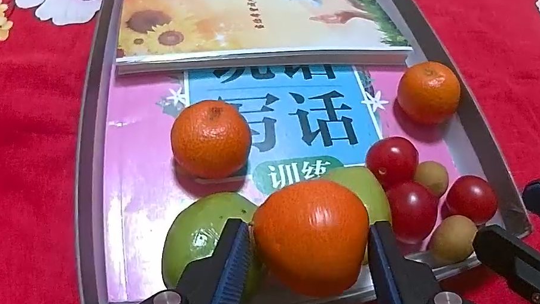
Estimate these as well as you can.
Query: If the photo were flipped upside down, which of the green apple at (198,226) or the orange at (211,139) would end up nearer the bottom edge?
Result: The orange
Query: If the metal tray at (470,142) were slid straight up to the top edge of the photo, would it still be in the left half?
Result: No
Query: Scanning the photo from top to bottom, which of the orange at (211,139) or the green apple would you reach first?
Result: The orange
